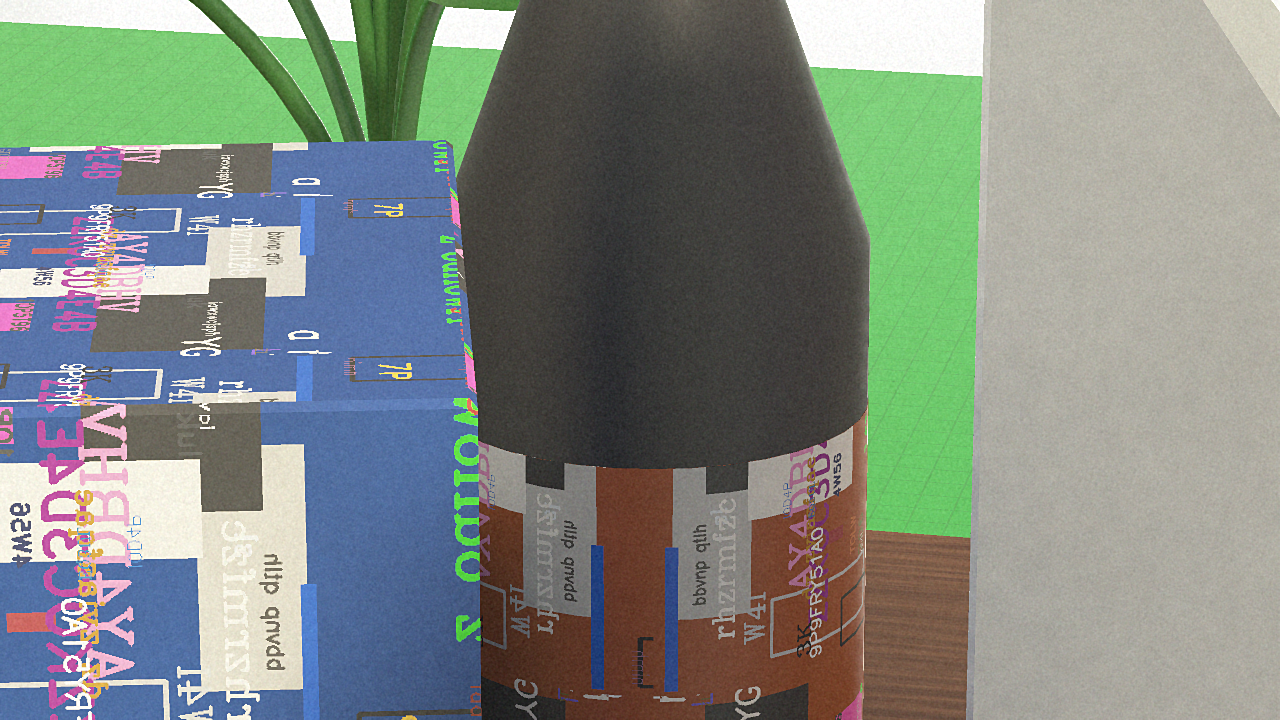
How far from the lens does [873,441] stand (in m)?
3.817

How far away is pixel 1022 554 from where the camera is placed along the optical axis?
49.0cm

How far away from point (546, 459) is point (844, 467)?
0.042 m

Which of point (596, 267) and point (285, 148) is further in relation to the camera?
point (596, 267)

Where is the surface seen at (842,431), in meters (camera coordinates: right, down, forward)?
(0.028, 0.010, 0.603)

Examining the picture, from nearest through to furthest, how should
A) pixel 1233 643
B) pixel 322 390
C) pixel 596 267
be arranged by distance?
pixel 322 390
pixel 1233 643
pixel 596 267

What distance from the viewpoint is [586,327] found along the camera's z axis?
584 mm

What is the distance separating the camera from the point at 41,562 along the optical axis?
416 mm

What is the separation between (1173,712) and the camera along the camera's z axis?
1.629 ft

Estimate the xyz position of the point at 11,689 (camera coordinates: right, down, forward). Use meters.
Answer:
(-0.059, 0.031, 0.419)

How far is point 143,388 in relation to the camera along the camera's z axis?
1.367 feet

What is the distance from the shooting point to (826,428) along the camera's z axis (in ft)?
1.966

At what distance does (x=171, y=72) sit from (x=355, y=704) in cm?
463.3

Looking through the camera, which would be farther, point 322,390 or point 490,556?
point 490,556

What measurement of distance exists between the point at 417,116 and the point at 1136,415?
0.317 metres

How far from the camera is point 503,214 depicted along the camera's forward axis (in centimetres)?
59.1

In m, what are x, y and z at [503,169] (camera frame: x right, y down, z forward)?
(-0.018, -0.025, 0.592)

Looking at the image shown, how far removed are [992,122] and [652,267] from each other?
0.375 feet

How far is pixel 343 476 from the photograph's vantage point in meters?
0.415

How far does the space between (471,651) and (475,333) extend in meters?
0.177

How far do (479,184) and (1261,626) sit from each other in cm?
14.7

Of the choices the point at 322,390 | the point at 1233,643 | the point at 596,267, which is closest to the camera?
the point at 322,390
